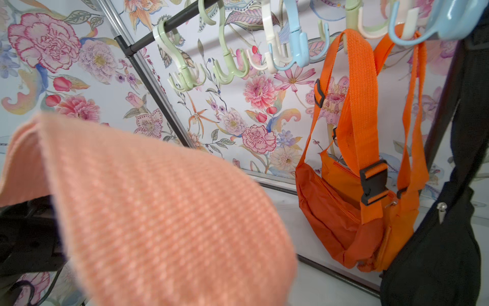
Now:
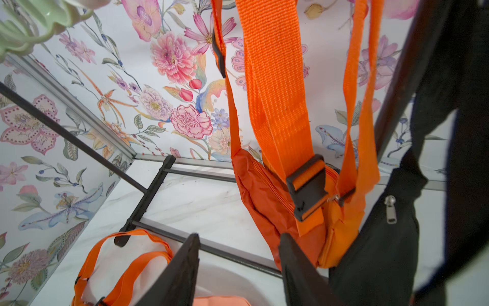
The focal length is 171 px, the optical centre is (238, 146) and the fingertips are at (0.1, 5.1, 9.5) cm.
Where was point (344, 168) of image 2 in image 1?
[401, 173]
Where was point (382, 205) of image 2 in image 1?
[434, 211]
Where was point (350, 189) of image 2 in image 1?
[406, 185]
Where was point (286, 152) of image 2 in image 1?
[362, 154]
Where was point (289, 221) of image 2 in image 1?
[347, 223]
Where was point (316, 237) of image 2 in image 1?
[375, 230]
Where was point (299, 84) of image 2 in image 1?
[374, 113]
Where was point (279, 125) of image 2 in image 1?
[359, 136]
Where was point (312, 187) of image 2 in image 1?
[377, 180]
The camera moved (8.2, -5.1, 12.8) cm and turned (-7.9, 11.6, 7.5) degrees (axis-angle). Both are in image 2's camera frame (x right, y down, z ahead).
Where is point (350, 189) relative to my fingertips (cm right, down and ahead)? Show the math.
In image 1: (406, 185)
Lens distortion: small
With the camera's turn undone = (406, 185) rotated by (7.9, -11.6, -7.5) degrees = (349, 140)
Shift in y = 140 - 189 = -49 px
Pixels from centre = 140 - 146 = -6 px
Depth = (focal length * move down - pixels from centre * move ahead) / shift = (171 * (-5.1) - (-6) * 12.8) / (-49) = (-872.1 - (-76.8)) / (-49) = -795.3 / (-49) = 16.2 cm
Right of the camera ~ 10.6 cm
Down from the camera ~ 3.8 cm
Offset = (right, down, depth) - fingertips = (10.6, 3.8, 16.2) - (0.1, 5.1, 9.5) = (10.5, -1.3, 6.7) cm
Between the fingers? no
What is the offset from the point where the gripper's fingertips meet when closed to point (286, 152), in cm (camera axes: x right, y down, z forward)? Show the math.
In image 1: (362, 154)
Lens distortion: small
With the camera's turn undone = (362, 154) rotated by (7.9, -11.6, -7.5) degrees = (315, 118)
Shift in y = 118 - 152 = -34 px
Pixels from centre = 118 - 146 = -28 px
Depth = (focal length * move down - pixels from centre * move ahead) / shift = (171 * (-5.1) - (-28) * 12.8) / (-34) = (-872.1 - (-358.4)) / (-34) = -513.7 / (-34) = 15.1 cm
Right of the camera = (x - centre x) * depth / focal length = (286 - 238) * 15.1 / 171 = 4.2 cm
Down from the camera = (y - centre y) * depth / focal length = (152 - 146) * 15.1 / 171 = 0.5 cm
Offset = (right, down, depth) - fingertips = (4.2, 0.5, 15.1) - (0.1, 5.1, 9.5) = (4.1, -4.6, 5.6) cm
Between the fingers? no
